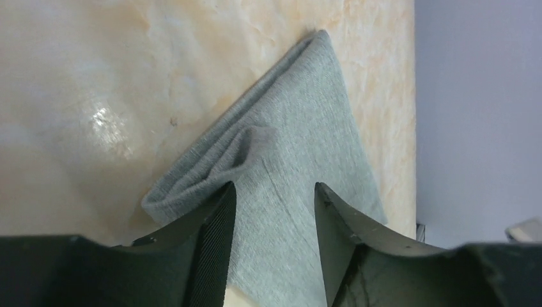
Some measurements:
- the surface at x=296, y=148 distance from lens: 20 centimetres
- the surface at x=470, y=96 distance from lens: 48 centimetres
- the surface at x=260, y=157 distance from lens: 17 centimetres
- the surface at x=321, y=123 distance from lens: 23 centimetres
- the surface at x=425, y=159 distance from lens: 58 centimetres
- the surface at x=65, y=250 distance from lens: 3 centimetres
